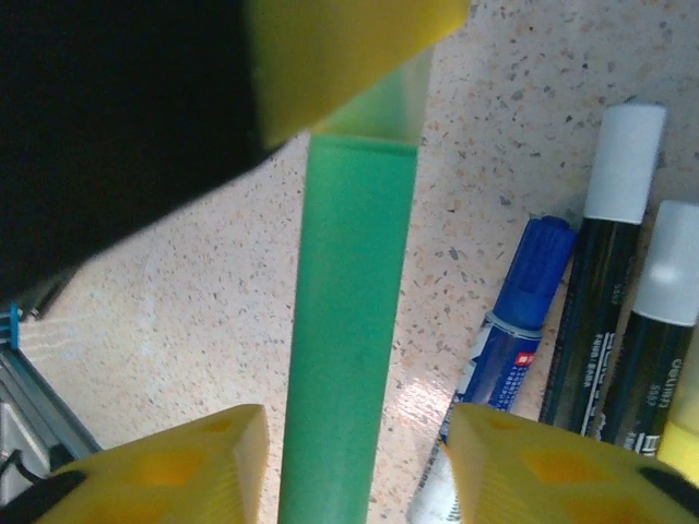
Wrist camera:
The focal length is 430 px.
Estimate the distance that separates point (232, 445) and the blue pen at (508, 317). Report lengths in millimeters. 95 mm
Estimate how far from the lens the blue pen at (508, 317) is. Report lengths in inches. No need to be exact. 5 in
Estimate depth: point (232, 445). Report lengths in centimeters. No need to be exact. 7 cm
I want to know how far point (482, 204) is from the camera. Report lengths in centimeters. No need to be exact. 15 cm
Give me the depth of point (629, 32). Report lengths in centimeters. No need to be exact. 12 cm
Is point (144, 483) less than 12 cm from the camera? yes
